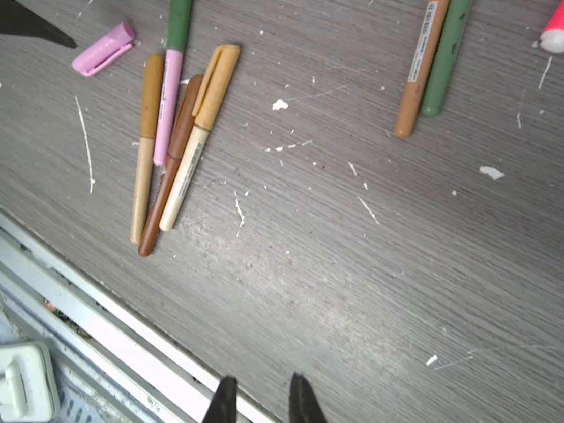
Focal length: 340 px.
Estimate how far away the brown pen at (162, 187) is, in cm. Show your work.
Actual size ≈ 13.8 cm
Opposite edges: (141, 255), (199, 75)
Size in the image = √((199 − 141)² + (255 − 75)²) = 189 px
Distance = focal length × actual size ÷ size in the image = 340 × 13.8 ÷ 189 = 24.8 cm
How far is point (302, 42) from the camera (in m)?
0.23
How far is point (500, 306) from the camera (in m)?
0.20
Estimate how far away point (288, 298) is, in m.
0.25
